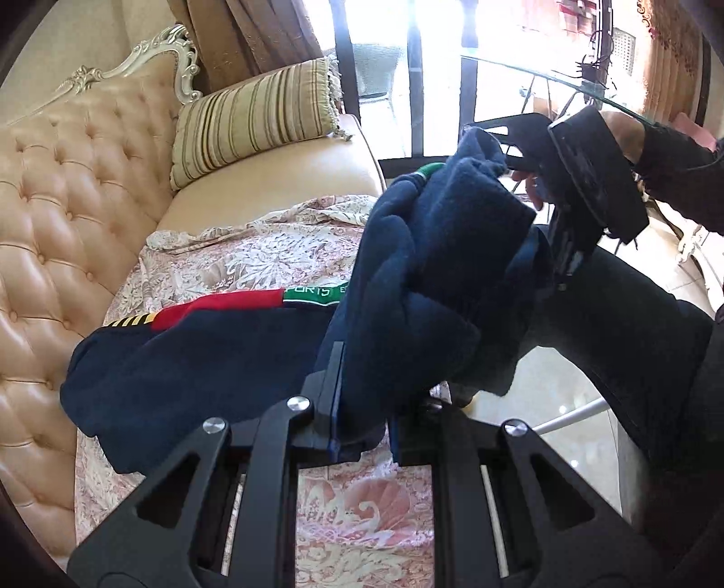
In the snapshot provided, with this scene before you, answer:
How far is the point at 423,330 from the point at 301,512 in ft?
0.881

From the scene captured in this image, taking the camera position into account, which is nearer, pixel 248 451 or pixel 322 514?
pixel 248 451

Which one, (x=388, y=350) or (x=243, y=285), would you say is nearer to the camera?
(x=388, y=350)

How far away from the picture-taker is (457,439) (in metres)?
0.062

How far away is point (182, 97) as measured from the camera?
28.95 inches

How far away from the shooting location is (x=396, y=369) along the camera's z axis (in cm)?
8.2

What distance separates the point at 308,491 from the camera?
0.224 m

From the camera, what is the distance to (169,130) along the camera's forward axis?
70.3cm

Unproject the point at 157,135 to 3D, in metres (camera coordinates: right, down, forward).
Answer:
(-0.701, -0.526, 0.644)

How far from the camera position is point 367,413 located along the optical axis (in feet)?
0.285

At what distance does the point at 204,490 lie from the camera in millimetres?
44

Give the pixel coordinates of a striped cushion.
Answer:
[254,118]

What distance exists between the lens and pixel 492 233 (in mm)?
70

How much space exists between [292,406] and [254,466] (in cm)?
2.5

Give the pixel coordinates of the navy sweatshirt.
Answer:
(254, 362)

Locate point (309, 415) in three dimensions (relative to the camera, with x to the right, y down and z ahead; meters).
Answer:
(-0.016, 0.037, 0.075)

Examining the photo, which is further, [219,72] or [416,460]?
[219,72]

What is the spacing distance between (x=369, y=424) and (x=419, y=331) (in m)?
0.038

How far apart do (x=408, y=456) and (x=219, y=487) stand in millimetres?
52
